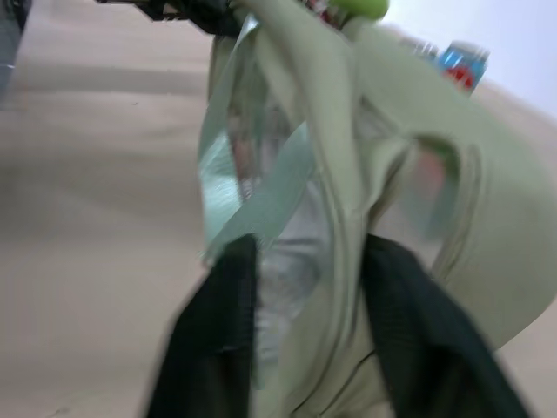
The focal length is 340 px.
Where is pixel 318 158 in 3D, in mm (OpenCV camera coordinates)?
(12, -13, 94)

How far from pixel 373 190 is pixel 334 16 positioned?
0.452 ft

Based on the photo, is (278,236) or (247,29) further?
(247,29)

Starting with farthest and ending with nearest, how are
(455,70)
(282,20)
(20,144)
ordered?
(455,70) → (20,144) → (282,20)

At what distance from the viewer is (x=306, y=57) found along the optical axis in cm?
11.9

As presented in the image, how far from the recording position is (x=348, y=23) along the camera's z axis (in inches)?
7.09

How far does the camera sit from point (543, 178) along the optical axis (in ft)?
0.313

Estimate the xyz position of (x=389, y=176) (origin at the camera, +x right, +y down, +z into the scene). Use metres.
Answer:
(0.031, -0.009, 0.092)

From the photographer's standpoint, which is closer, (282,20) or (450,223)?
(450,223)

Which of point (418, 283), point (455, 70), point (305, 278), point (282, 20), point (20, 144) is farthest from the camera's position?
point (455, 70)

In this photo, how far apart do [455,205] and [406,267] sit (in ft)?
0.089

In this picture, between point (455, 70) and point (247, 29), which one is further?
point (455, 70)

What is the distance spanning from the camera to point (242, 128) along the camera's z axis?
0.626 ft

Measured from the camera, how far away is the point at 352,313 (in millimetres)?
82

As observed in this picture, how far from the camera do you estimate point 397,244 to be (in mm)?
80

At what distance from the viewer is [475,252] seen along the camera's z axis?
8.9 centimetres

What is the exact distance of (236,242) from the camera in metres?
0.088

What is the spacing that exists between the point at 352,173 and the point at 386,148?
16 millimetres

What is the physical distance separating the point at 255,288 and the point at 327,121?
0.170 ft

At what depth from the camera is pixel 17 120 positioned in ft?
1.071

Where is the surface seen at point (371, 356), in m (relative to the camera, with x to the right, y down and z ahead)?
(0.025, 0.038, 0.087)

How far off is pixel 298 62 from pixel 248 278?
3.26 inches

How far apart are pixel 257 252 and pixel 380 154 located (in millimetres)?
43
